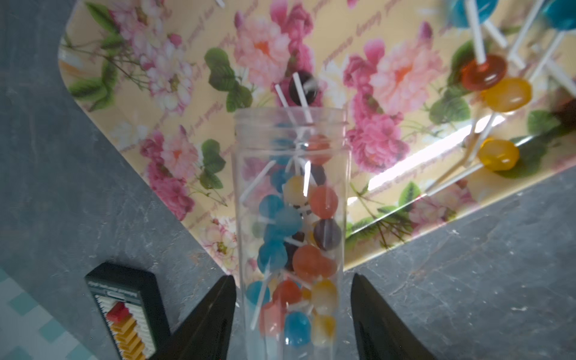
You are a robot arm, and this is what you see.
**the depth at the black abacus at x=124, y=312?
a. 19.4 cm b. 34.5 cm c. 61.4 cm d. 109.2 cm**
a

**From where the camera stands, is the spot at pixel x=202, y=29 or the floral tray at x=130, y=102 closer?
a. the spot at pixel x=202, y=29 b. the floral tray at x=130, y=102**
a

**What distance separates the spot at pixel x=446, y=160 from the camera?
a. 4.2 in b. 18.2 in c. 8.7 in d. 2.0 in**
a

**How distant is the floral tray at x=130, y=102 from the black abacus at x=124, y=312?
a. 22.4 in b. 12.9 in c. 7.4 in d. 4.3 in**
c

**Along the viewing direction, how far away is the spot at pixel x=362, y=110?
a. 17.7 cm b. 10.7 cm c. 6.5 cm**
b

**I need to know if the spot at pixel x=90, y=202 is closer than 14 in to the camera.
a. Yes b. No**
a

